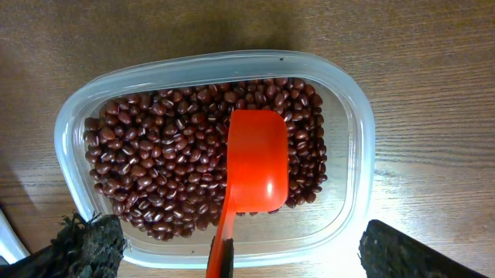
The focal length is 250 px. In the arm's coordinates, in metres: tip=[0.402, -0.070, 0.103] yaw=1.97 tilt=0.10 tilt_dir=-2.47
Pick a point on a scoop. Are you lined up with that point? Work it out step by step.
Scoop: at (257, 190)
Where the gripper would land: (247, 186)
Gap right in the picture ≈ 0.006 m
Gap up in the picture ≈ -0.002 m
Picture right, in the arm's axes = (cos(yaw), sin(yaw)) = (cos(1.97), sin(1.97)) = (-0.389, 0.921)
Picture up, in the arm's axes = (-sin(yaw), cos(yaw)) = (-0.921, -0.389)
Move = gap right * picture right + gap up * picture up = 0.006 * (-0.389, 0.921) + (-0.002) * (-0.921, -0.389) = (0.000, 0.006) m
New position = tip + move = (0.402, -0.070) + (0.000, 0.006) = (0.402, -0.064) m
Length of the move = sqrt(0.000^2 + 0.006^2) = 0.006 m
Lined up (within 0.02 m)? 0.006 < 0.02, so yes
